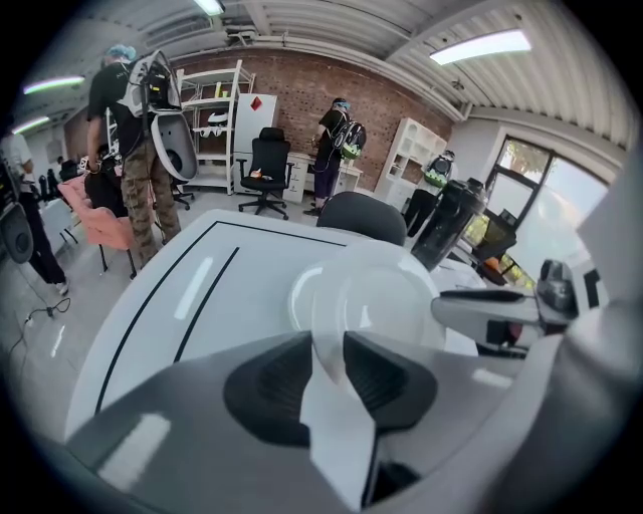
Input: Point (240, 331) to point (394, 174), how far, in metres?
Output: 3.242 m
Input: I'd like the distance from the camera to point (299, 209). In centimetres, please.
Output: 215.5 cm
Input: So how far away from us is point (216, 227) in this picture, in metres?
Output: 0.248 m
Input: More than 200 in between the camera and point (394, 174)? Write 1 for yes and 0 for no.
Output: 0
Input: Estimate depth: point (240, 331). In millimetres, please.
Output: 136 mm
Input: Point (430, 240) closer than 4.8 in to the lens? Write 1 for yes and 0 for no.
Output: 0
